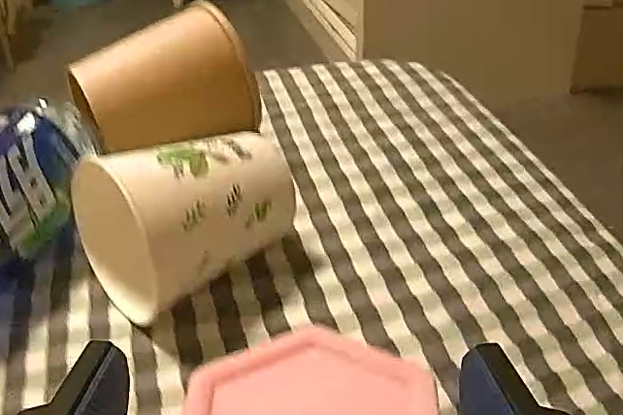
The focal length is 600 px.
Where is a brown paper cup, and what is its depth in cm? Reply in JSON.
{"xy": [177, 79], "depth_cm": 30.5}
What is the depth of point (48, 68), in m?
1.83
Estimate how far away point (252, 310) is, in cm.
25.2
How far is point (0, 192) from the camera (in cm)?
23.9
